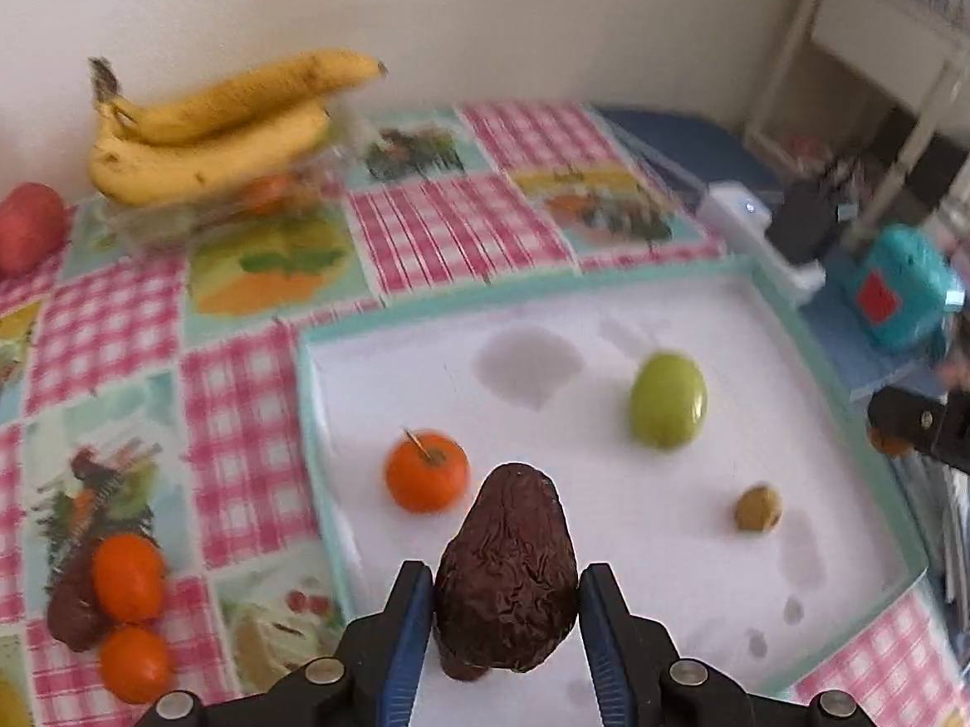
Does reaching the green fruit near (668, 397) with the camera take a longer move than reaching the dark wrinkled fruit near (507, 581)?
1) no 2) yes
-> 2
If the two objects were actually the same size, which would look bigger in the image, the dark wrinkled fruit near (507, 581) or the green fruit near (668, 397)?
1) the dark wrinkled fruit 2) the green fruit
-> 1
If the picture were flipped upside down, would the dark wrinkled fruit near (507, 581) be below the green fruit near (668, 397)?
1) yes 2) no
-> 2
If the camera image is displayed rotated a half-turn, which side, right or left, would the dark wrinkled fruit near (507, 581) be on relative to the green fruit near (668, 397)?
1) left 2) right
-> 2
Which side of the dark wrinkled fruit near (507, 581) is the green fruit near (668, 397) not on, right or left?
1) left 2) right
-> 1
